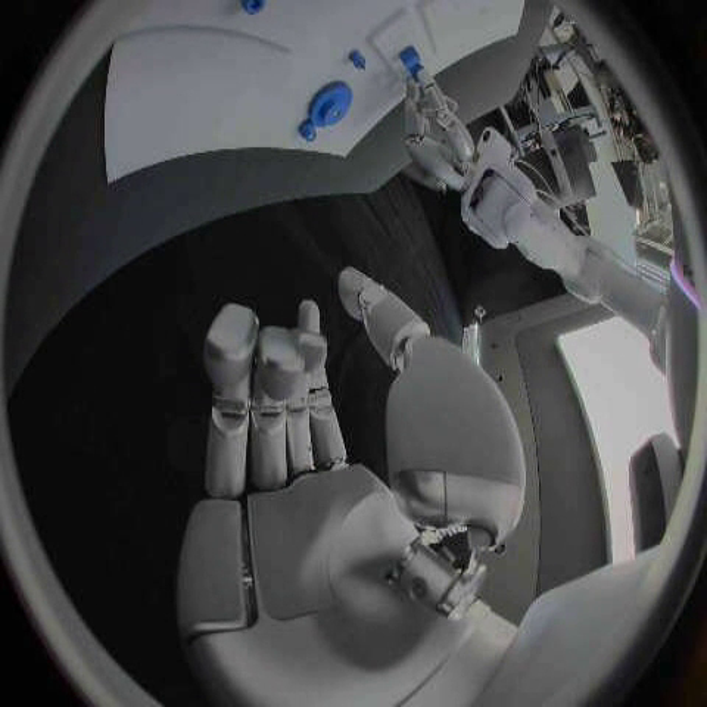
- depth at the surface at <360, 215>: 121.9 cm
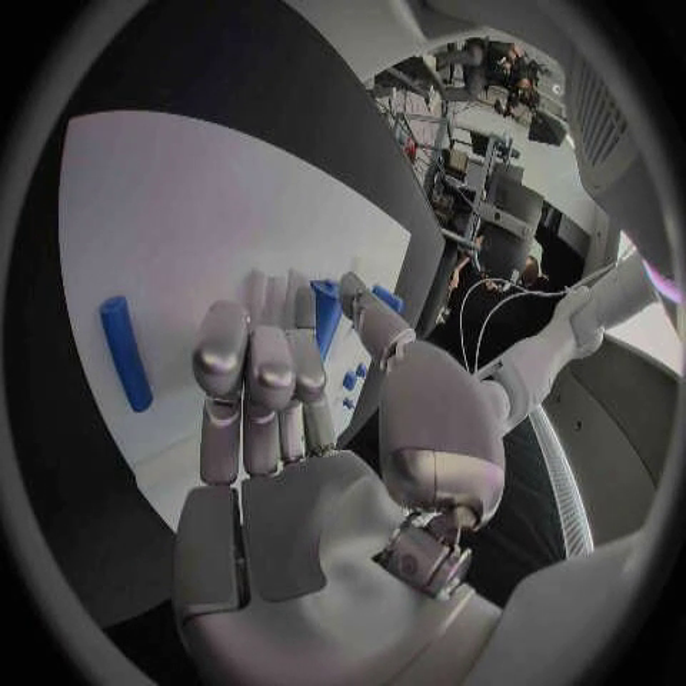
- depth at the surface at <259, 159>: 8.9 cm
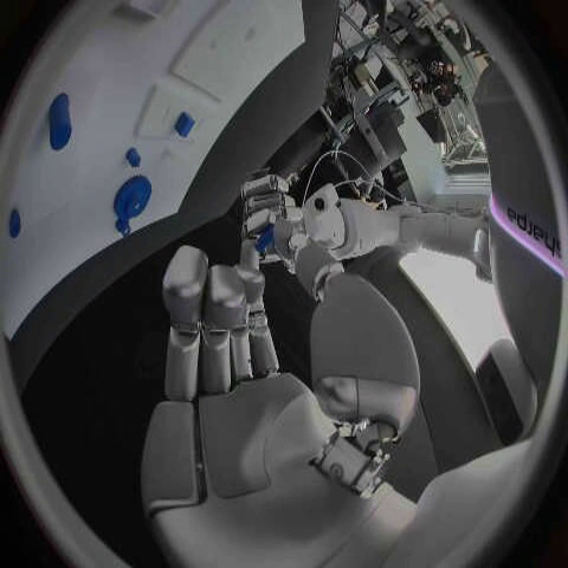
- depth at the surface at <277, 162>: 125.2 cm
